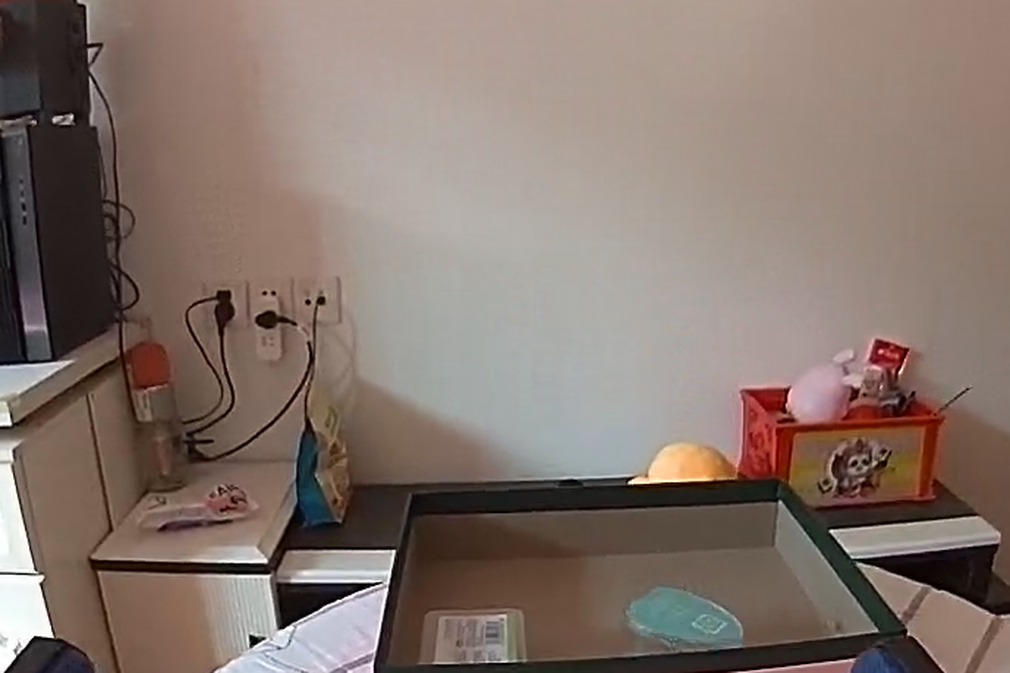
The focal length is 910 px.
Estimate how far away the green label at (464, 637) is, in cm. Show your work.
Physical size: about 5.5 cm
Endpoints: (424, 637), (524, 637)
Apparent size = 524 - 424 = 100 px
Depth = focal length * physical size / apparent size = 910 * 5.5 / 100 = 50.0 cm
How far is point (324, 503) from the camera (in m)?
1.464
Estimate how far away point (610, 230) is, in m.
1.543
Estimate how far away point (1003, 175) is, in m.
1.503
